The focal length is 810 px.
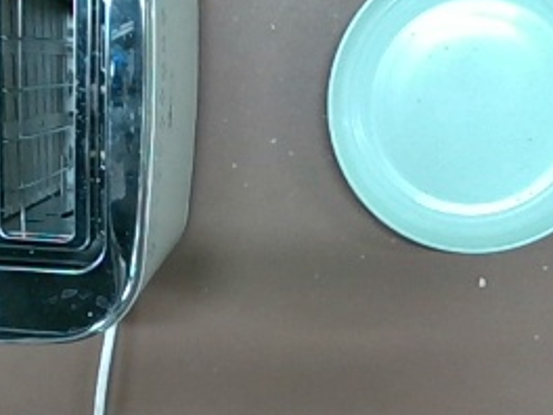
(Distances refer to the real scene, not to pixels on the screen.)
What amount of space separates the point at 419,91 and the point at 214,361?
24.1 centimetres

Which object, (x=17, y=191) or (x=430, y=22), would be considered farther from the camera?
(x=430, y=22)

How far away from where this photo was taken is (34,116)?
41.2 cm

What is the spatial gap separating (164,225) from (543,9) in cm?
28.2

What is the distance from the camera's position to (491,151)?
1.804ft

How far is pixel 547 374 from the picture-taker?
0.582 meters

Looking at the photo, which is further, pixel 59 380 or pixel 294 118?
pixel 59 380

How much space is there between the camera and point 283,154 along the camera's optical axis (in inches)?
22.12

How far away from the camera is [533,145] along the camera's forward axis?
1.796ft

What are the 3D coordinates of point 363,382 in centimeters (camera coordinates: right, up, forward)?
(6.4, -12.8, 58.8)

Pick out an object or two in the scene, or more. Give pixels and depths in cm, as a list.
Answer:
- toaster (160, 49): 39.1 cm

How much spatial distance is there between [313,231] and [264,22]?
14.6 cm

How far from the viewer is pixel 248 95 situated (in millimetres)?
556

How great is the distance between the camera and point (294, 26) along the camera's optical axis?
1.794 ft

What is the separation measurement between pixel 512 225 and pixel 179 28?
0.851 ft

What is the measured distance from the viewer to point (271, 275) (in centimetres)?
57.7

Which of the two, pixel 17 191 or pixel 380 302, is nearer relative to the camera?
pixel 17 191

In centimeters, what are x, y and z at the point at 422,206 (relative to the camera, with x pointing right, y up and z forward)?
(9.9, 0.0, 55.4)
